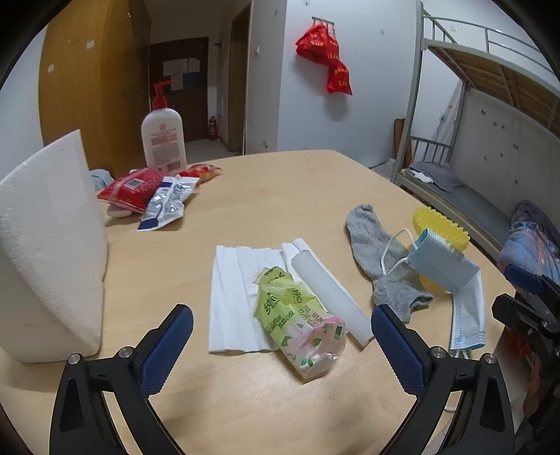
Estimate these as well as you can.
Input: Give your best guess for how wide the green tissue pack located at <298, 320> is.
A) 4.5 cm
B) 2.1 cm
Output: A
Input: What is the direct line distance between the green tissue pack located at <298, 320> and the wooden table located at <280, 182>?
A) 92.0 cm
B) 16.7 cm
C) 29.5 cm
D) 52.1 cm
Output: C
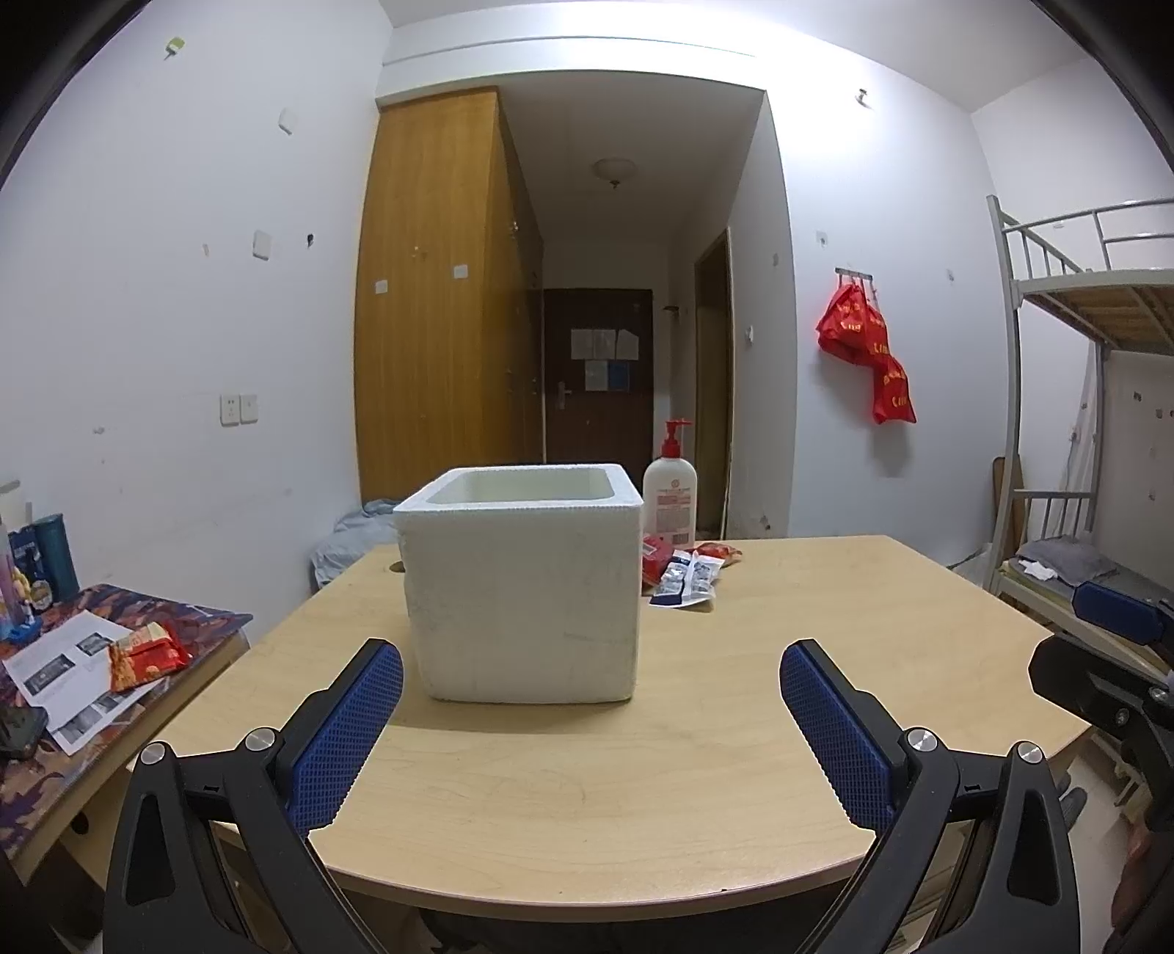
Input: Give your best guess for how wide the white foam box located at <522, 587> is.
A) 17.2 cm
B) 9.4 cm
C) 31.3 cm
D) 57.2 cm
Output: A
Input: What is the direct line distance between the white foam box located at <522, 587> and the wooden table located at <660, 748>?
A) 2.0 cm
B) 7.7 cm
C) 3.9 cm
D) 15.1 cm
Output: D
